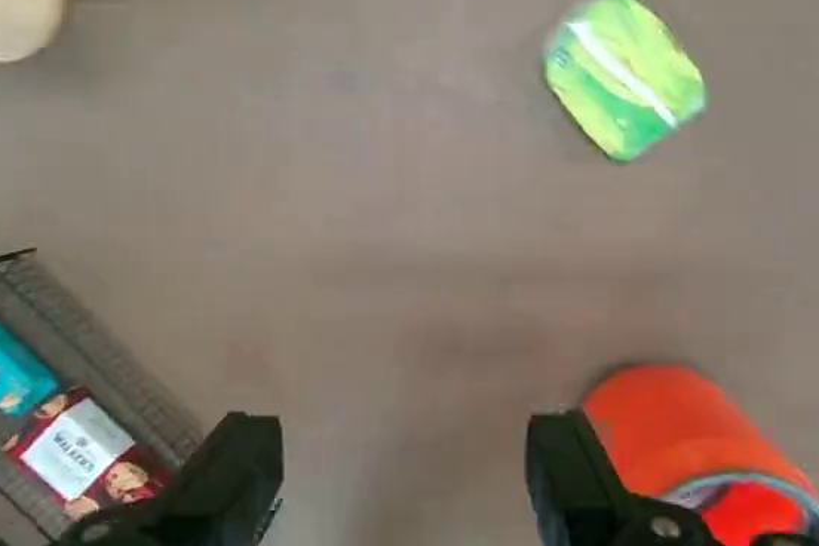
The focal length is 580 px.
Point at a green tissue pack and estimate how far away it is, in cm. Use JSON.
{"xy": [622, 74], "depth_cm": 51.5}
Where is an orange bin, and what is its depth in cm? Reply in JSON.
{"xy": [693, 453], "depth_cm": 43.8}
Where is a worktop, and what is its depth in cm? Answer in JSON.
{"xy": [337, 177], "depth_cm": 59.4}
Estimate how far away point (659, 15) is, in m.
0.553
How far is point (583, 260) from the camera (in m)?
0.596
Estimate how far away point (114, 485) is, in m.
0.603
